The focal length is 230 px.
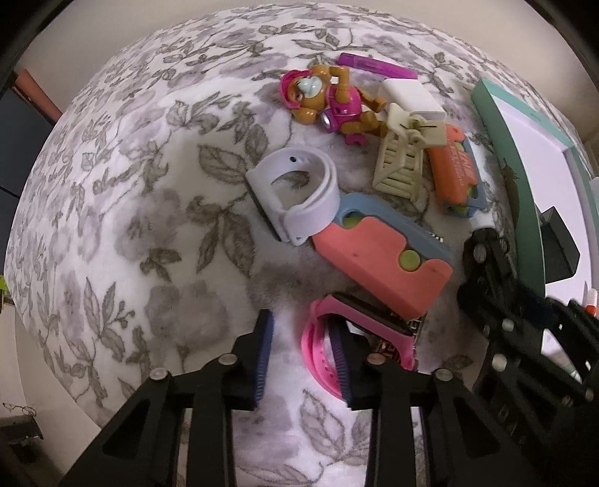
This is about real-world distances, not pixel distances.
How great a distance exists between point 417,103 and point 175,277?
207 millimetres

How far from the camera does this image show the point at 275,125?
152 mm

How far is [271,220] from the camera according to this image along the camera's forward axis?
0.350 ft

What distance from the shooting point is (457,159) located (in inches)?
4.57

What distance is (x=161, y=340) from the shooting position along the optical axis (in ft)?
0.41

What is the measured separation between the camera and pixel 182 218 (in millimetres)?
142

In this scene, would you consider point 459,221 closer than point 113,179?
Yes

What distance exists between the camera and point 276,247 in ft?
0.44

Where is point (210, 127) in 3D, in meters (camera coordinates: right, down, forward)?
(-0.072, -0.107, 0.157)

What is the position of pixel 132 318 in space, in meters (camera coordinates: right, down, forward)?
(-0.120, 0.044, 0.130)

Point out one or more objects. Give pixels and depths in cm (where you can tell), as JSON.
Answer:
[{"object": "hair clip", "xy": [400, 165], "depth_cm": 10.7}, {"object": "watch band", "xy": [299, 198]}, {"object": "soft blanket", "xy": [149, 187], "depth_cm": 15.0}]

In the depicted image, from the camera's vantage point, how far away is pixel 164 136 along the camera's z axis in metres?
0.16

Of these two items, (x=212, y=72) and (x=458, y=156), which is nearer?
(x=458, y=156)

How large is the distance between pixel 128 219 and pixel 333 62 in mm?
238

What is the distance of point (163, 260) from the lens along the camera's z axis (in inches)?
5.40

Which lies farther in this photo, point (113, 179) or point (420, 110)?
point (113, 179)

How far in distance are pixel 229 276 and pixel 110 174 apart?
175mm

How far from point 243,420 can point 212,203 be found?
0.14 metres
